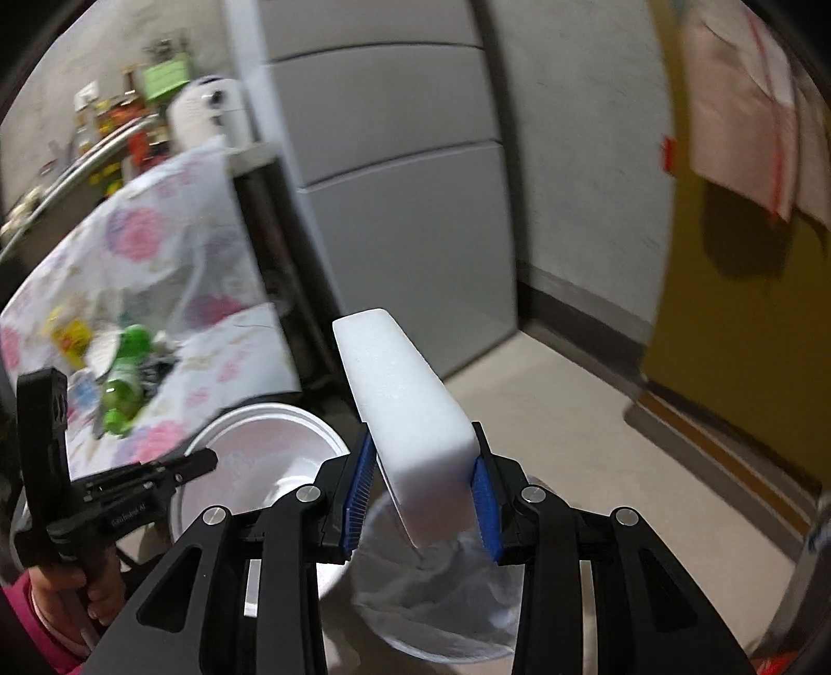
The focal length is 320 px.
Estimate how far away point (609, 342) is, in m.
0.794
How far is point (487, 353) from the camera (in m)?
0.985
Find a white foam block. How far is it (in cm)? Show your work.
Location: (405, 416)
Opposite edges: (372, 437), (458, 404)
Size in the image = √((458 − 372)² + (437 − 404)²) = 92 px
True size ≈ 3.3 cm
Depth = focal length × true size ÷ size in the image = 320 × 3.3 ÷ 92 = 11.5 cm
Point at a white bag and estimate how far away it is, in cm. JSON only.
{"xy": [442, 608], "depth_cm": 33.8}
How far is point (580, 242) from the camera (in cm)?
72.5
